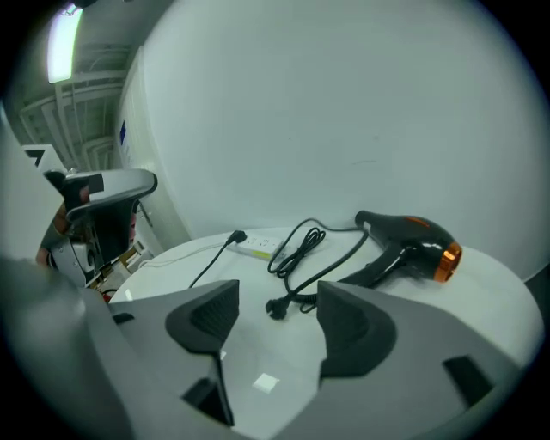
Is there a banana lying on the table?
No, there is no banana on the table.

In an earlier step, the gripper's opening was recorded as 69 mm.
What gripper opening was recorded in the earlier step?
The recorded gripper opening was 69 mm.

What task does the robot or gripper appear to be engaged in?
Handling a plug and power strip

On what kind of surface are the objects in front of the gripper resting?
A white tabletop

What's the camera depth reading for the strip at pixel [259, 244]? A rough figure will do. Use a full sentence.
In camera coordinates, the strip at pixel [259, 244] has a depth of 299 millimetres.

